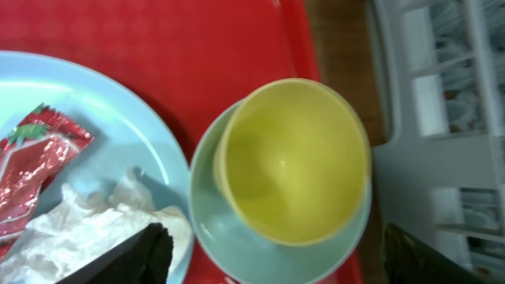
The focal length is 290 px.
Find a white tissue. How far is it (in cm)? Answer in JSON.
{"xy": [72, 234], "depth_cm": 13.3}
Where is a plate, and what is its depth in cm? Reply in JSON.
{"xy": [39, 79], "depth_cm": 16.0}
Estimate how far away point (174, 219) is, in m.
0.144
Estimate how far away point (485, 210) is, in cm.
18.4
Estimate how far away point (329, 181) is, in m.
0.163
